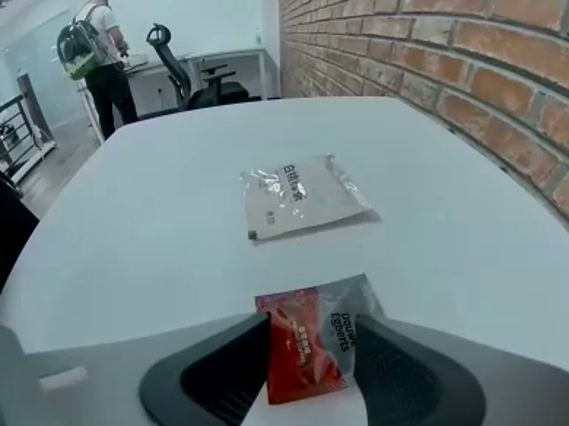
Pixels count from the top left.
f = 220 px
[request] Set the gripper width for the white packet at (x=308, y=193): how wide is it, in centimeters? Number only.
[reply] 9.7
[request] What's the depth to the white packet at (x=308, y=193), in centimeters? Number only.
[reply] 18.7
